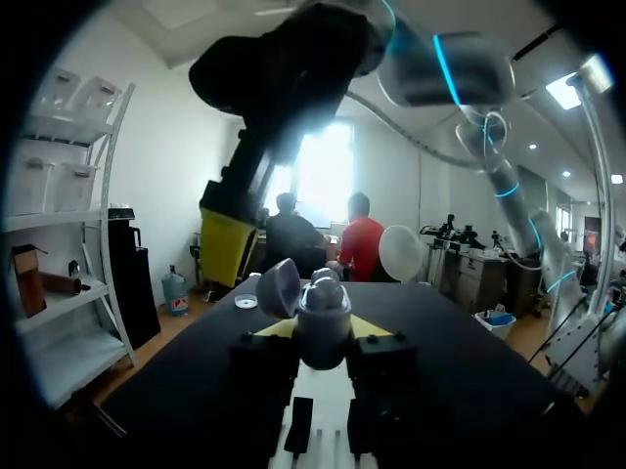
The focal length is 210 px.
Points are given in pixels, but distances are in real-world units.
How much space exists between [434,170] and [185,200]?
345.0cm

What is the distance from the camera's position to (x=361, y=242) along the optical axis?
1.644 m

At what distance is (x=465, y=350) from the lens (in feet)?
0.934

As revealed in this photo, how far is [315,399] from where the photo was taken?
201mm

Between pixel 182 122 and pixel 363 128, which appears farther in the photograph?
pixel 363 128

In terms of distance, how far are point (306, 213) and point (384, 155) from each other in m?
1.447

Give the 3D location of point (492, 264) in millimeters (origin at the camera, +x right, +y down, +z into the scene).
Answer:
(1449, 215, 1301)

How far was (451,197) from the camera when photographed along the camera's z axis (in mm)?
2554

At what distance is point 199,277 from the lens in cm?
233.9

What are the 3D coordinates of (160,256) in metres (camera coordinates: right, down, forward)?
(-1.689, 0.182, 1.664)

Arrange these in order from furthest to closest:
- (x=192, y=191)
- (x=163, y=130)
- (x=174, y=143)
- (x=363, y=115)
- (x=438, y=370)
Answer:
(x=363, y=115) > (x=192, y=191) > (x=174, y=143) > (x=163, y=130) > (x=438, y=370)

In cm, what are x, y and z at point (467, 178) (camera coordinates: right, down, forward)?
(216.0, -90.9, 242.4)

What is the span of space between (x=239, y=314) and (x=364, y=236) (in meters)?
1.335

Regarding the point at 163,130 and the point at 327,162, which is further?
the point at 327,162

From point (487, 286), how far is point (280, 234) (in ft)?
5.981

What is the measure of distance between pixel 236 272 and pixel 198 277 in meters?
2.802

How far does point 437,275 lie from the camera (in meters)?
2.181

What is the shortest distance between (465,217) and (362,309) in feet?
9.310

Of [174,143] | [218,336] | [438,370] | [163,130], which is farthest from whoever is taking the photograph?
[174,143]

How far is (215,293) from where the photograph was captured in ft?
7.122

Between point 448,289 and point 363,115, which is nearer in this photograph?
point 448,289

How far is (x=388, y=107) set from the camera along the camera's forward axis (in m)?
2.258

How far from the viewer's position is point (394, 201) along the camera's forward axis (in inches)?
112.36
